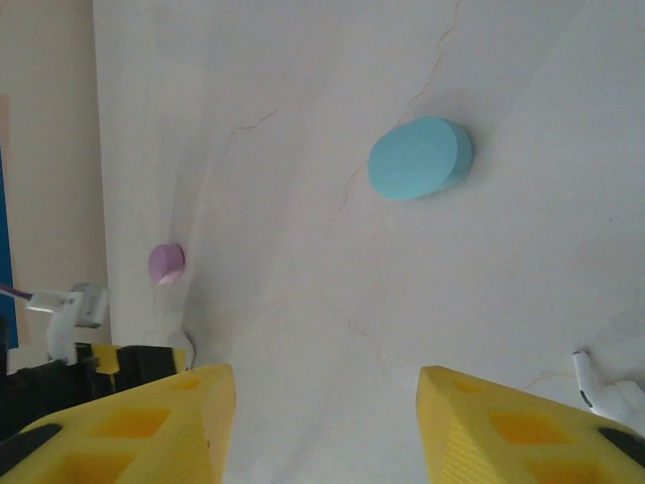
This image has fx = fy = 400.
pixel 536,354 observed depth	0.204 m
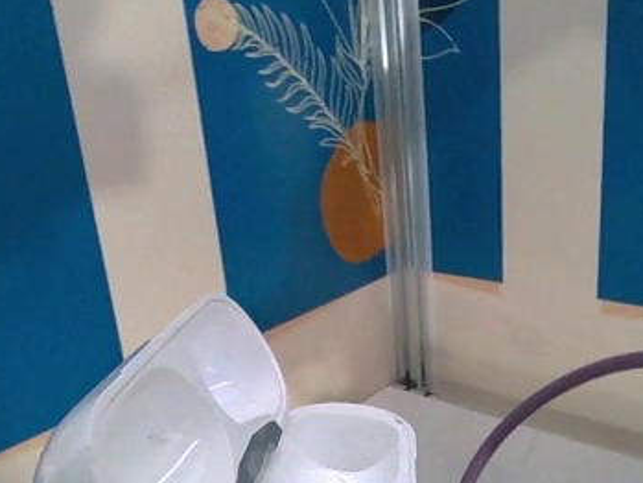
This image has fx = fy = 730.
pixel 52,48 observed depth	0.569 m
